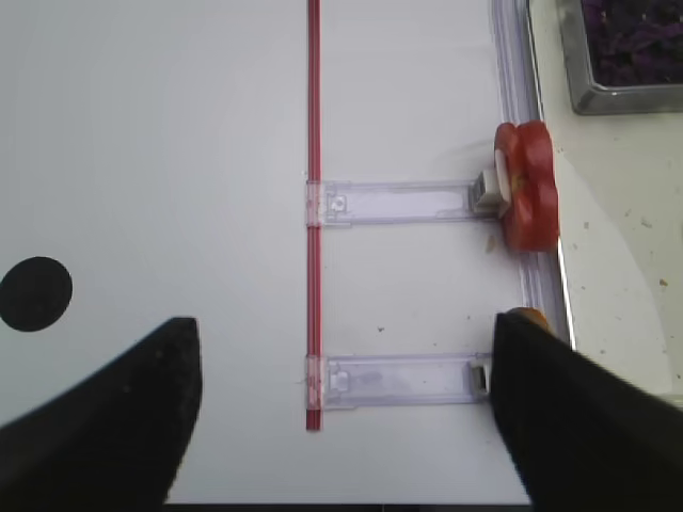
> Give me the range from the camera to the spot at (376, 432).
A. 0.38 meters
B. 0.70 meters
A.
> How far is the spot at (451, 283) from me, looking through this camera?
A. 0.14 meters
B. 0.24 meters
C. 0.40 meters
C.
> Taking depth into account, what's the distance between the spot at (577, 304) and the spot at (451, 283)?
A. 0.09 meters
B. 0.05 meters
A.
